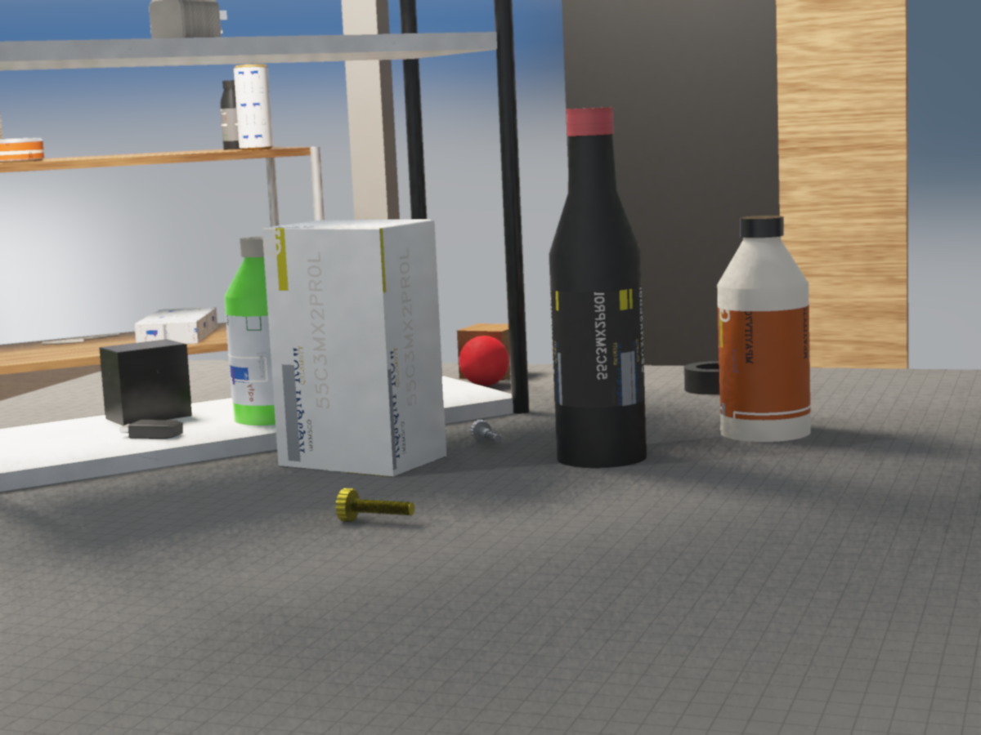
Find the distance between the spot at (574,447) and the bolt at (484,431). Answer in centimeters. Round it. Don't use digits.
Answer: Ten centimetres.
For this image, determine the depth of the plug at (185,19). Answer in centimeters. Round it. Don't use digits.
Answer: One hundred thirteen centimetres.
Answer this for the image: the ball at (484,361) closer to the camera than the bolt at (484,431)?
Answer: No.
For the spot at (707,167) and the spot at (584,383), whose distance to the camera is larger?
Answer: The spot at (707,167).
